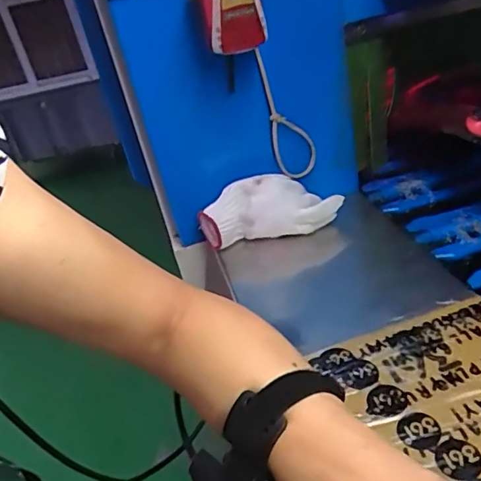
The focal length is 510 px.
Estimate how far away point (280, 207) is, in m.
0.66
